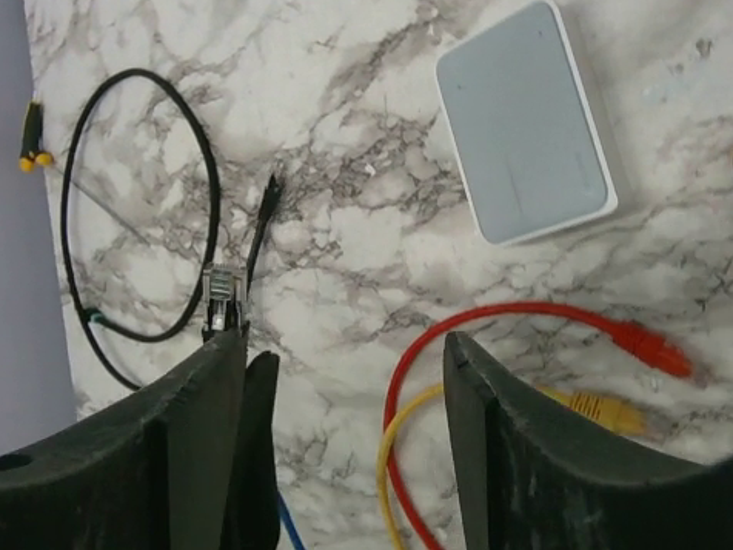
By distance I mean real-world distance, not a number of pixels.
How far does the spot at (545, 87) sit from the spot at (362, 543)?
Straight line: 30.8 cm.

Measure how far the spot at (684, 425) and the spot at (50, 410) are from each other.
Straight line: 66.6 cm.

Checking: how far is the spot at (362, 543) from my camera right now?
Roughly 40.5 cm from the viewpoint.

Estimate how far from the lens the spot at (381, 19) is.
The spot at (381, 19) sits about 35.0 cm away.

